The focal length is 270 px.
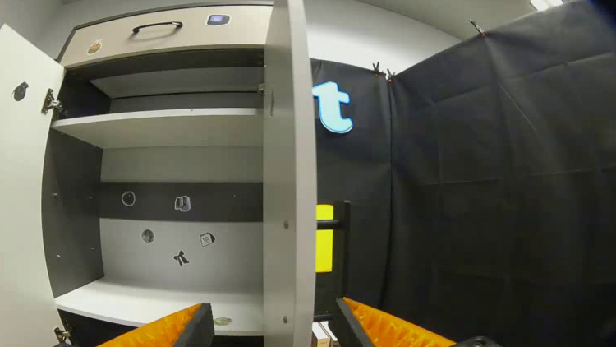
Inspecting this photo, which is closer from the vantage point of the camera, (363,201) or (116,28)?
(116,28)

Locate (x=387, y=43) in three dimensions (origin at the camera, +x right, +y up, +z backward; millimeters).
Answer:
(545, 948, -1478)

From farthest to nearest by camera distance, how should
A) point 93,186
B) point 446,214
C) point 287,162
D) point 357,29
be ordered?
point 357,29 > point 446,214 > point 93,186 > point 287,162

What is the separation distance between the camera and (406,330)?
0.302 ft

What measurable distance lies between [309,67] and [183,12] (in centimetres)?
48.1

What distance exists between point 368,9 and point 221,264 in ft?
6.602

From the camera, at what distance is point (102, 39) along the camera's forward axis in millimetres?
384

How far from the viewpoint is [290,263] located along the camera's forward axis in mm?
194

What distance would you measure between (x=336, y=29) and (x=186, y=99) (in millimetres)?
1153

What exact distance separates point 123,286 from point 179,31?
74.4 centimetres

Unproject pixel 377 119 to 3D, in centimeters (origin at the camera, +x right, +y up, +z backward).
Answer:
(34.6, 29.8, -124.4)

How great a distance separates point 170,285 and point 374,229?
0.875 metres

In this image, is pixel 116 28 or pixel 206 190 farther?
pixel 206 190

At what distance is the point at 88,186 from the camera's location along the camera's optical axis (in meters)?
0.539

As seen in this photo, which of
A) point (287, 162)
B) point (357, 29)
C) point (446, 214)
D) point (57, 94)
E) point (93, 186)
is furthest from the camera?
point (357, 29)

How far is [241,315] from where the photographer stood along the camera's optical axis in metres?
0.478

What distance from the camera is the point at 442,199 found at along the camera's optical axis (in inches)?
38.18

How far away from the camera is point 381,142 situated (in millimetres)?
1224

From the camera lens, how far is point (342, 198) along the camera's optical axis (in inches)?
44.11

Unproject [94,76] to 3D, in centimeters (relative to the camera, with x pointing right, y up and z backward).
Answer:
(-50.5, 28.3, -44.7)

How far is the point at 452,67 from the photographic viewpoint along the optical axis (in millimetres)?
938

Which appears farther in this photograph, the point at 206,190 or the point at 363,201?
the point at 363,201

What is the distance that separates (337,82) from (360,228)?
781 millimetres
